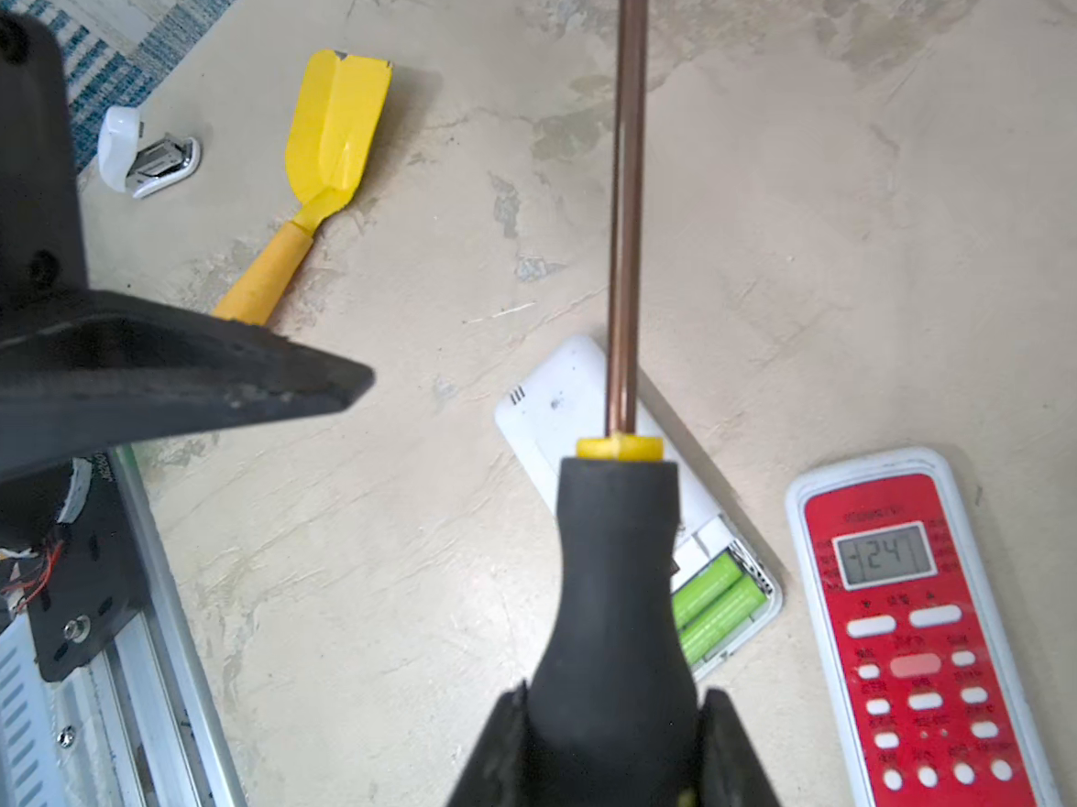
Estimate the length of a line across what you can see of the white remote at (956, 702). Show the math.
True size ≈ 5.2 cm
Endpoints: (841, 736), (1019, 685)
Apparent size = sqrt((1019 - 841)^2 + (736 - 685)^2) = 185 px
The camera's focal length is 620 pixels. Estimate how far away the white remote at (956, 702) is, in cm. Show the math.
Distance from the camera = focal length * true size / apparent size = 620 * 5.2 / 185 = 17.4 cm
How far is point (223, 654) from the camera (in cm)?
30.4
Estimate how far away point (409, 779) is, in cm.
25.4
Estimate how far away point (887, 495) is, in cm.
20.4
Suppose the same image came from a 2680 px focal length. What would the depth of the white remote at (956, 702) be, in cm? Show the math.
Distance from the camera = focal length * true size / apparent size = 2680 * 5.2 / 185 = 75.3 cm
